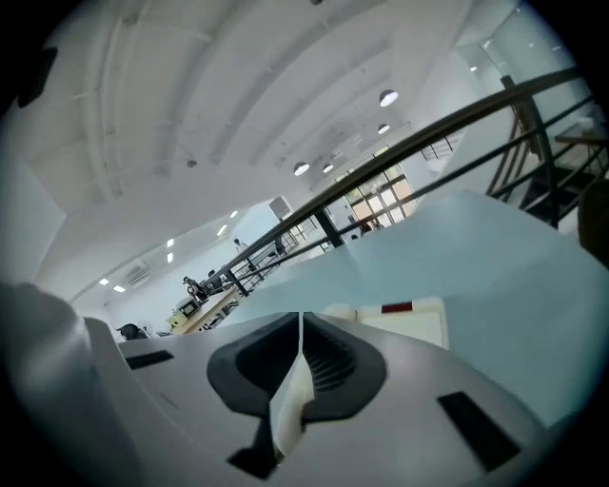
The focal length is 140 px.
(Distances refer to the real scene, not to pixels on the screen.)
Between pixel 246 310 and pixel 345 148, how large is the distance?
685.9cm

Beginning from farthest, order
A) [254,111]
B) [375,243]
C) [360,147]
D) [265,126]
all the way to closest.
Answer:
[360,147], [265,126], [254,111], [375,243]

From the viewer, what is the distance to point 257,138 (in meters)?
3.631

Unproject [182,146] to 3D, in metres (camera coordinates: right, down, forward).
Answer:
(-2.749, -2.139, 2.315)

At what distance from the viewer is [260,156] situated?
448.3 cm

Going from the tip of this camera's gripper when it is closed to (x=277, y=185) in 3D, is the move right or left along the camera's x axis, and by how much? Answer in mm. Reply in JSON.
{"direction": "left", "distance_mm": 1098}

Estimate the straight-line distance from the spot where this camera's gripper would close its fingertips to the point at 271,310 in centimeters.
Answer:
50.4

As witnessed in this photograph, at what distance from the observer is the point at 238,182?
14.033 ft

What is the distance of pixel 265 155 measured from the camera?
457.5cm

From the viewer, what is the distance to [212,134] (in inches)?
102.96

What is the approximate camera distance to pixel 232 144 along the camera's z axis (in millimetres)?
3314

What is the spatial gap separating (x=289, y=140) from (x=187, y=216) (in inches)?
159.83

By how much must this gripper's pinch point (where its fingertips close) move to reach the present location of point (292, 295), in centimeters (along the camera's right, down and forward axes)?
(-3.7, 16.6, 45.1)

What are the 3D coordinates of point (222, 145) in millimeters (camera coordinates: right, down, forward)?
(-2164, -2562, 3101)

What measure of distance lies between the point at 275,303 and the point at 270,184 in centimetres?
566.3

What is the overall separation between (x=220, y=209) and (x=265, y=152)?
8.324 feet

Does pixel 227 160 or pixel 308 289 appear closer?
pixel 308 289

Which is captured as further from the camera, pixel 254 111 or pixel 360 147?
pixel 360 147

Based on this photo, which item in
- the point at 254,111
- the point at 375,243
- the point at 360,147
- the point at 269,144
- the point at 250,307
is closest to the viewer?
the point at 375,243

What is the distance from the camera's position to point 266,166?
5112 millimetres

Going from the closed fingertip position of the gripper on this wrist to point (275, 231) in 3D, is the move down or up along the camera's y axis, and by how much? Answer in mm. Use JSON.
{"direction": "up", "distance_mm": 121}

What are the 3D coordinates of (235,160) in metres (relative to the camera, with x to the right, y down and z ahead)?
(-2.201, -2.622, 4.036)

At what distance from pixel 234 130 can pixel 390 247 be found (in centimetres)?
430.3

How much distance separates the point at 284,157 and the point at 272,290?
5.816 meters

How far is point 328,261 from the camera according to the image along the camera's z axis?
2.144ft

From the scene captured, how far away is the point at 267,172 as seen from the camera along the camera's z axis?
5.223m
